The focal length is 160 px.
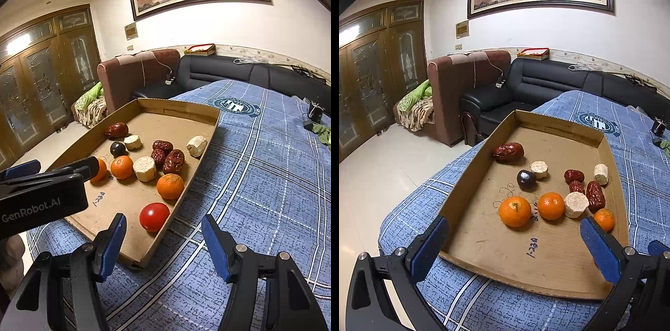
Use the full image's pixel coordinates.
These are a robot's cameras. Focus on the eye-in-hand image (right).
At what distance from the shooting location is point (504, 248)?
151 millimetres

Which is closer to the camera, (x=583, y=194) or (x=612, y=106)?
(x=583, y=194)

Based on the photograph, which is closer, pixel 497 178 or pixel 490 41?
pixel 497 178

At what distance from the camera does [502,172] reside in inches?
9.23

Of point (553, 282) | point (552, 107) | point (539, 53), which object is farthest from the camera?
point (539, 53)

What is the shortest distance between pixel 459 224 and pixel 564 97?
56.9cm

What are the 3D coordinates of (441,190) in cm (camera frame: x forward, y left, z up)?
(21.6, 9.4, -3.6)

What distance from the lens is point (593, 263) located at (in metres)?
0.130

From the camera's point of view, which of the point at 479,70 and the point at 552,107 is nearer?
the point at 552,107

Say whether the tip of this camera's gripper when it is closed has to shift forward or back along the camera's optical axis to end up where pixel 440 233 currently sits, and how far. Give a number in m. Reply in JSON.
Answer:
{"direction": "back", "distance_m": 0.037}

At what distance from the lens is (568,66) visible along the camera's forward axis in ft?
3.812

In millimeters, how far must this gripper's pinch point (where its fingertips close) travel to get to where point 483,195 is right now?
84

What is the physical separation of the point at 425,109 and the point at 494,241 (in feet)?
5.709

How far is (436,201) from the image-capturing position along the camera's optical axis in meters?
0.201

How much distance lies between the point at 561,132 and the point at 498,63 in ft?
5.192

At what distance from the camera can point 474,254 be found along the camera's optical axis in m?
0.145

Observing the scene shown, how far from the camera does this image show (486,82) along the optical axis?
4.875 feet

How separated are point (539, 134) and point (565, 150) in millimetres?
69

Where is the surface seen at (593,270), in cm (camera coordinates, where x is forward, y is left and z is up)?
(12.4, -9.7, -11.6)

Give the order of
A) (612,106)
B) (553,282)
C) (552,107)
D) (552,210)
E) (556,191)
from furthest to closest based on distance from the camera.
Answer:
1. (612,106)
2. (552,107)
3. (556,191)
4. (552,210)
5. (553,282)

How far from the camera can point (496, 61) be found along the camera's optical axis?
1442 mm

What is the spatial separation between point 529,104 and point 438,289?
1.550 meters

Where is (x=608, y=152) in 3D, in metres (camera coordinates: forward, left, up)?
(0.240, -0.188, 0.025)

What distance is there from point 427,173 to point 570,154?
4.583 ft

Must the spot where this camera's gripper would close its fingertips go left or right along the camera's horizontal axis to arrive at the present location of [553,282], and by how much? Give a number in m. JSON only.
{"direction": "right", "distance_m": 0.039}

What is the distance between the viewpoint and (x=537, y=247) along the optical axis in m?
0.150

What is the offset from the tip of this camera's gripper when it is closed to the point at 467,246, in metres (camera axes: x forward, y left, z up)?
(0.023, 0.051, -0.048)
